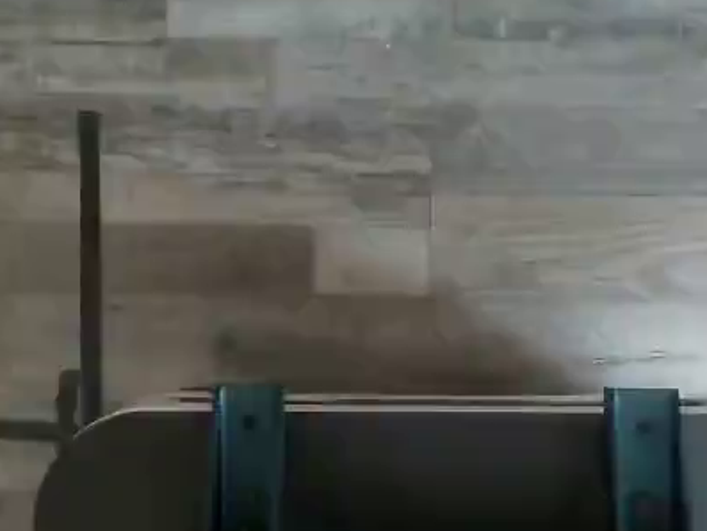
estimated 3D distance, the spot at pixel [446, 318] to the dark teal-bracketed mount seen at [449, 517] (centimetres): 35.6
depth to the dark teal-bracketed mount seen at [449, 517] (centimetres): 64.7
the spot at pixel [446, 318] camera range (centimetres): 98.7
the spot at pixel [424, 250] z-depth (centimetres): 98.7
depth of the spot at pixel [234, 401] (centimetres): 63.8
